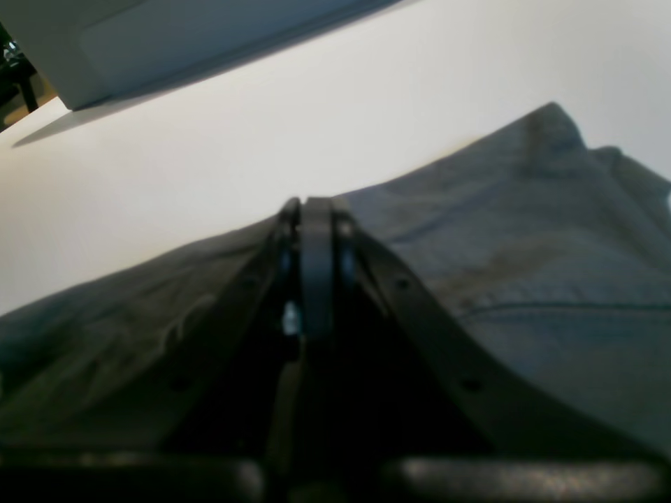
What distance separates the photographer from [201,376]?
0.061m

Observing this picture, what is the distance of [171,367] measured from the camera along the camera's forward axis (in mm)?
62

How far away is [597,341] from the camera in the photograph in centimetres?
13.0

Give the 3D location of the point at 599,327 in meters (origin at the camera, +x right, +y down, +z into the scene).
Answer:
(0.089, 0.026, 0.132)

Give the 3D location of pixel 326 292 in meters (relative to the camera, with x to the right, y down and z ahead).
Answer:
(-0.003, 0.011, 0.100)

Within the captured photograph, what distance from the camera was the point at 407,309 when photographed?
0.251 ft

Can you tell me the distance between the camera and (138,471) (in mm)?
37

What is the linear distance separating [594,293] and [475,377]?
0.342 ft

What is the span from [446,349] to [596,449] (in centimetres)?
2.4

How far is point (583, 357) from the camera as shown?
0.129m

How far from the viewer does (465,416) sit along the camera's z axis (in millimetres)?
54

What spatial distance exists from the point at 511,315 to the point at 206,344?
113 millimetres

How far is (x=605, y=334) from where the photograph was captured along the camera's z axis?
0.131 m

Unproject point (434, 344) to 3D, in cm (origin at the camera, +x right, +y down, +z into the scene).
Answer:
(1.7, 1.6, 6.8)

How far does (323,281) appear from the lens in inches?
3.93
